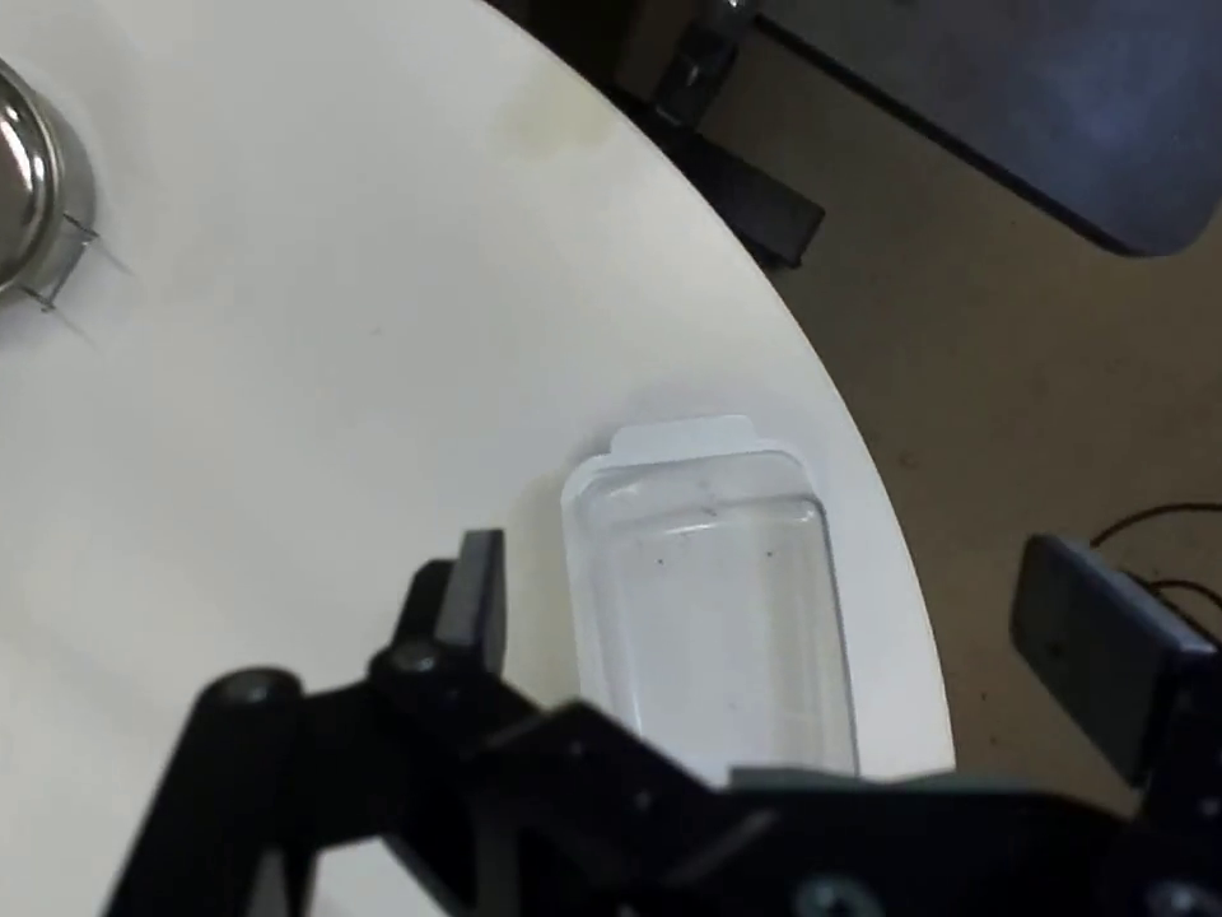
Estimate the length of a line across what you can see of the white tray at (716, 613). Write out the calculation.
Physical size ≈ 11.0 cm
Edge pixels: (573, 619), (835, 589)
Size in pixels = √((835 - 573)² + (619 - 589)²) = 264 px
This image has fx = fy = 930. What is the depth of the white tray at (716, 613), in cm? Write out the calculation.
Depth = focal length × physical size / size in pixels = 930 × 11.0 / 264 = 38.8 cm
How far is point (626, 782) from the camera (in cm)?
8.8
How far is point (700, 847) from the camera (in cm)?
8.0
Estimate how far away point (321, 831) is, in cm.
10.9
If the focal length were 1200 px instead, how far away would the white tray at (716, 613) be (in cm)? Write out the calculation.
Depth = focal length × physical size / size in pixels = 1200 × 11.0 / 264 = 50.0 cm
